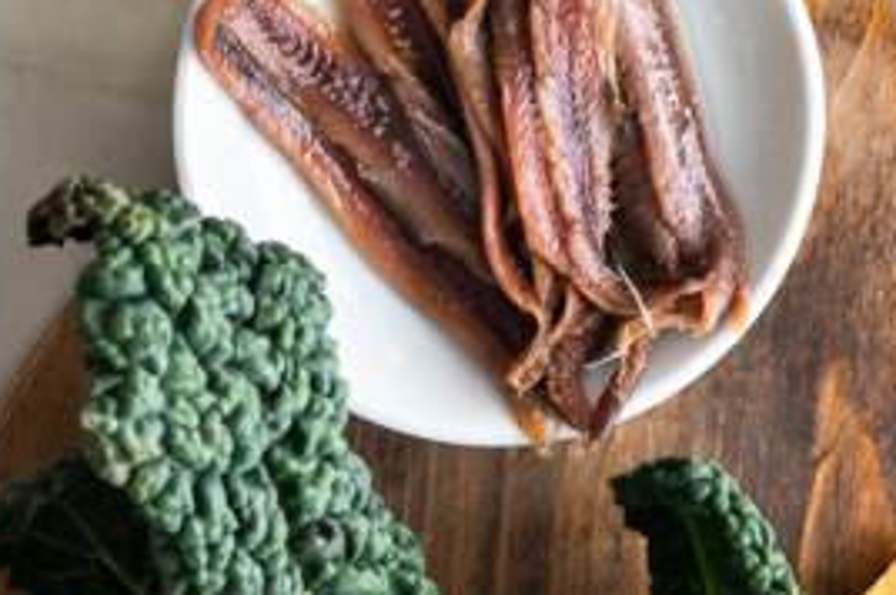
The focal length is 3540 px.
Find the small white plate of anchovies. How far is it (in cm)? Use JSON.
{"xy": [379, 132], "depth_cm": 50.9}
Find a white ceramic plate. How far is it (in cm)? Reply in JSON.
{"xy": [723, 65], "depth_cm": 51.3}
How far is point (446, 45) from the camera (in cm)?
50.8
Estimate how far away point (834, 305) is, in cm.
52.7
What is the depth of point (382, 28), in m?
0.51
